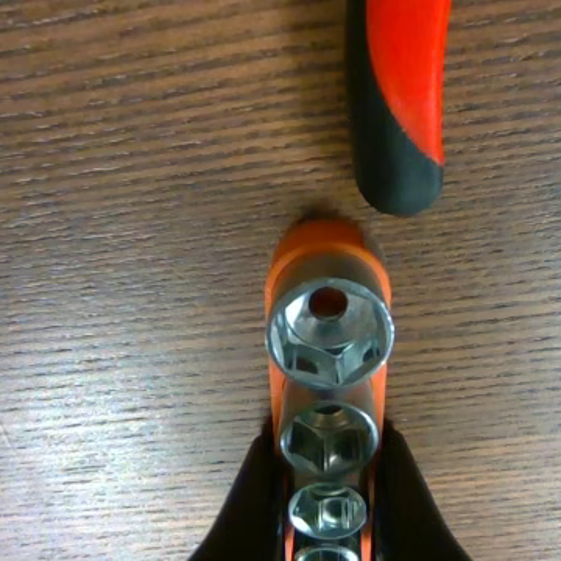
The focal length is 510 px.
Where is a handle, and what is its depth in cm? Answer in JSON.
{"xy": [396, 28], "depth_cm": 5.9}
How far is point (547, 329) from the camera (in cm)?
8.6
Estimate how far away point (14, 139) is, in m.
0.074
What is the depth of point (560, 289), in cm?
8.3
